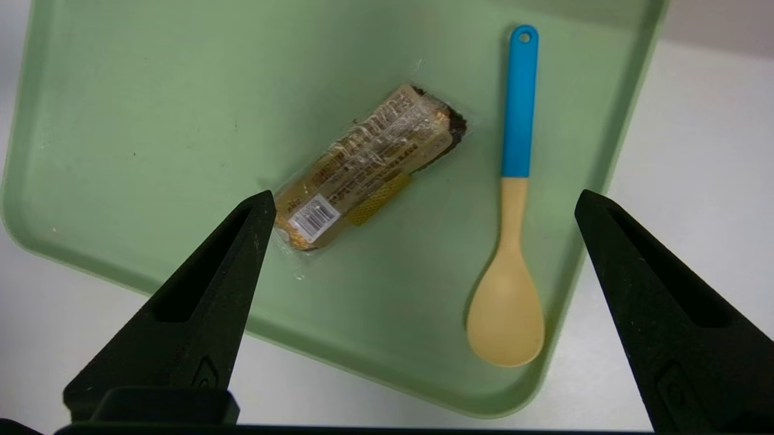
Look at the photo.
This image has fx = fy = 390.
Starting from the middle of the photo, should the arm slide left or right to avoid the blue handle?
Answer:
left
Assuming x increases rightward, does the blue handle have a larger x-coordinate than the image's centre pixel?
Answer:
yes
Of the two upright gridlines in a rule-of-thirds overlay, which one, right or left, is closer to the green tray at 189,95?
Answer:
left
